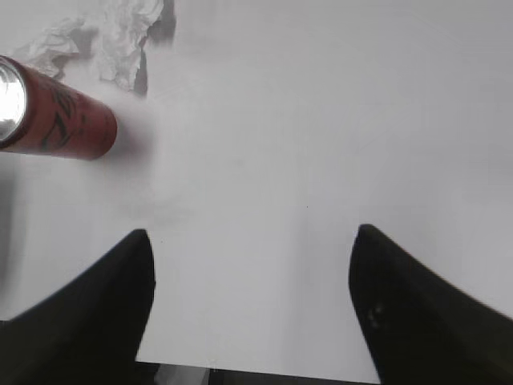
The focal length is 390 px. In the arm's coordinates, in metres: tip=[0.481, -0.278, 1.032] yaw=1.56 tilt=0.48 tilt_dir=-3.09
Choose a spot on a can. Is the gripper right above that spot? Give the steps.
Can: at (49, 118)
Going straight down, the gripper lands at: (258, 219)
Gap right in the image ≈ -0.129 m
Gap up in the image ≈ 0.070 m
Image right, in the arm's axes = (cos(yaw), sin(yaw)) = (cos(1.56), sin(1.56)) = (0.011, 1.000)
Image up, in the arm's axes = (-sin(yaw), cos(yaw)) = (-1.000, 0.011)
Move = gap right × image right + gap up × image up = -0.129 × (0.011, 1.000) + 0.070 × (-1.000, 0.011) = (-0.071, -0.128) m
Goal = tip + move = (0.481, -0.278) + (-0.071, -0.128) = (0.410, -0.406) m
Distance to move = √((-0.071)² + (-0.128)²) = 0.146 m
Lined up (within 0.02 m)? 0.146 ≥ 0.02, so no
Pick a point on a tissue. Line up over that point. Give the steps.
Tissue: at (54, 43)
Going straight down, the gripper lands at: (258, 219)
Gap right in the image ≈ -0.172 m
Gap up in the image ≈ 0.152 m
Image right, in the arm's axes = (cos(yaw), sin(yaw)) = (cos(1.56), sin(1.56)) = (0.011, 1.000)
Image up, in the arm's axes = (-sin(yaw), cos(yaw)) = (-1.000, 0.011)
Move = gap right × image right + gap up × image up = -0.172 × (0.011, 1.000) + 0.152 × (-1.000, 0.011) = (-0.154, -0.170) m
Goal = tip + move = (0.481, -0.278) + (-0.154, -0.170) = (0.327, -0.448) m
Distance to move = √((-0.154)² + (-0.170)²) = 0.229 m
Lined up before the move (within 0.02 m)? 0.229 ≥ 0.02, so no
